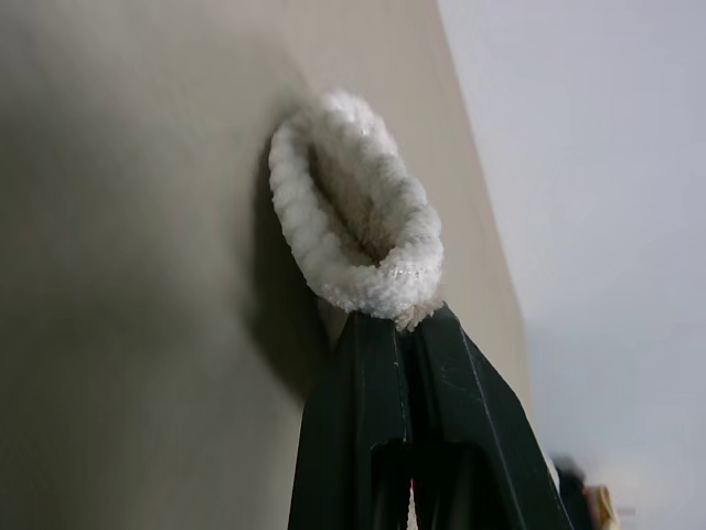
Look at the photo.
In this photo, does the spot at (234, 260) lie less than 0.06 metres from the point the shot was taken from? nope
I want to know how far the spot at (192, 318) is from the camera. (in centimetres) ~9.5 centimetres
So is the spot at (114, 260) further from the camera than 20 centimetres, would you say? nope
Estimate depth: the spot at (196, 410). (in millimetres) ~93 millimetres
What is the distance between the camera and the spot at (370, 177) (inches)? ~4.0 inches
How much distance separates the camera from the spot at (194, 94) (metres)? ~0.105 metres
